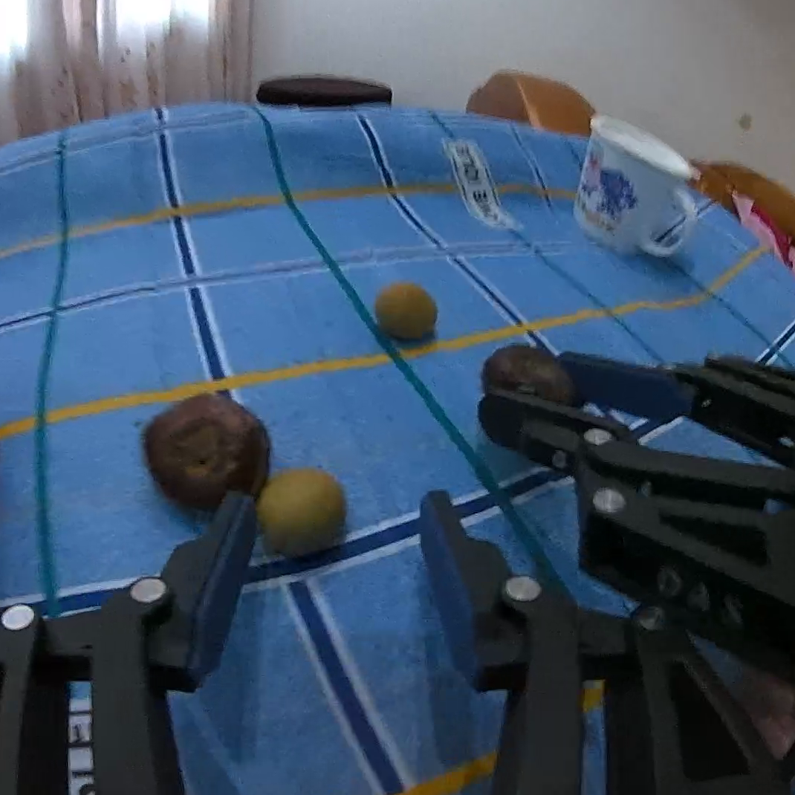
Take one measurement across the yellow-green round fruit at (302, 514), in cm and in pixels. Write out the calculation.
Physical span ≈ 2.6 cm
Edge pixels: (298, 468), (306, 554)
Span in the image = √((306 - 298)² + (554 - 468)²) = 86 px
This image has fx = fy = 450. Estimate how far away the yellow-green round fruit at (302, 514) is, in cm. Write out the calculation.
Distance = focal length · physical span / span in the image = 450 · 2.6 / 86 = 13.6 cm
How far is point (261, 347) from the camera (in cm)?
19.5
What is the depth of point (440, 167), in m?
0.320
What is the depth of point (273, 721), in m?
0.096
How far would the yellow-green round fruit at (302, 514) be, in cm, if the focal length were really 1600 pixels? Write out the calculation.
Distance = focal length · physical span / span in the image = 1600 · 2.6 / 86 = 48.4 cm
